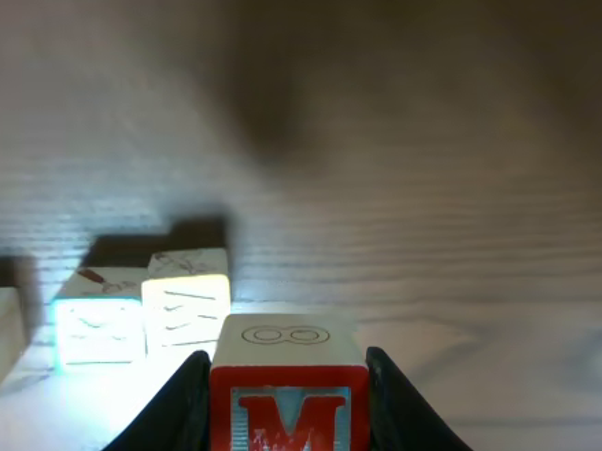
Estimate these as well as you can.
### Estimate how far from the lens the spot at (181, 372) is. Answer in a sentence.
Relative to the camera, the spot at (181, 372) sits at a depth of 81mm.

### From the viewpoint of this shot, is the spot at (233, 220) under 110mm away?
No.

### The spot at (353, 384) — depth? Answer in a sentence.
The camera sees the spot at (353, 384) at a depth of 79mm.

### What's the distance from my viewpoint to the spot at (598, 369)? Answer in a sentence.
Along the camera's viewing axis, the spot at (598, 369) is 232mm out.

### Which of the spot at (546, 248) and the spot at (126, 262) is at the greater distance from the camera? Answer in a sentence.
Between the spot at (126, 262) and the spot at (546, 248), the one that lies farther from the camera is the spot at (546, 248).

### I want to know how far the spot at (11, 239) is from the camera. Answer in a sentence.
The spot at (11, 239) appears at a camera distance of 165mm.

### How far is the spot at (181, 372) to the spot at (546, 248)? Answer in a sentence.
From the spot at (181, 372) to the spot at (546, 248) it is 186mm.

